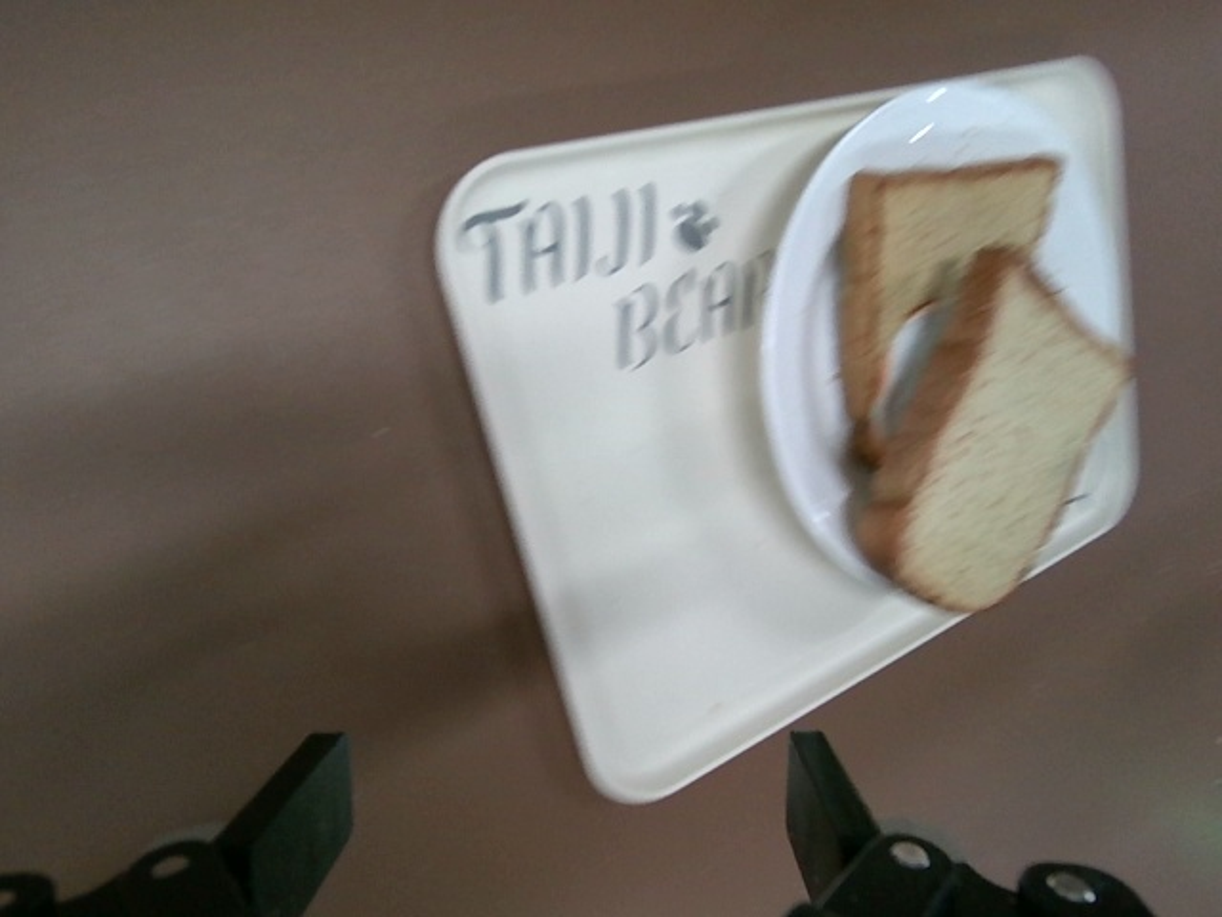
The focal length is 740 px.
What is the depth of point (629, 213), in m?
0.288
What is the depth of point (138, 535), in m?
0.227
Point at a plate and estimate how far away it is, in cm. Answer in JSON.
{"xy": [961, 123], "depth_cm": 33.3}
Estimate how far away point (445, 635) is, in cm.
27.6
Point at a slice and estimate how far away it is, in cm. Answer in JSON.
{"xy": [1016, 392], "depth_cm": 30.6}
